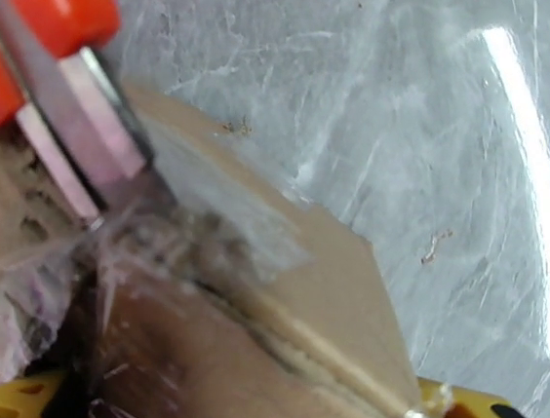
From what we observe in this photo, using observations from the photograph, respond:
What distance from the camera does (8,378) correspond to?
0.231 feet

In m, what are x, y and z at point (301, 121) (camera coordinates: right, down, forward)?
(0.015, -0.047, 0.222)

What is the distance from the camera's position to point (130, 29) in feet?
0.812

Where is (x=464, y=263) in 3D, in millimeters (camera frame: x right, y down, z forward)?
(103, 30, 202)

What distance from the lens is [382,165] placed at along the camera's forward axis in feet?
0.695

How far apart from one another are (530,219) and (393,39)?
4.92 inches

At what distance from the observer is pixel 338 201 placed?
0.218 metres

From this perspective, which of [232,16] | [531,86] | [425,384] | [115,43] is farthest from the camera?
[115,43]

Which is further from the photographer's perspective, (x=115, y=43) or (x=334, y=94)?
(x=115, y=43)

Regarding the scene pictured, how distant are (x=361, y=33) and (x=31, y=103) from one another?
198mm

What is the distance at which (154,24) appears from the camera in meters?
0.242

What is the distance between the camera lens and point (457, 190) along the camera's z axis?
20.2 cm

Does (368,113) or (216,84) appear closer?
(368,113)

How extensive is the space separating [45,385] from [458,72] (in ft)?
0.743

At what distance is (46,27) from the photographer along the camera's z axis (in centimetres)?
4.2

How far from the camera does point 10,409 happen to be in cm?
6.2

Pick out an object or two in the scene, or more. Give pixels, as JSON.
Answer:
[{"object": "box", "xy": [232, 353]}]

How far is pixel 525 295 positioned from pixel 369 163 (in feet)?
0.394
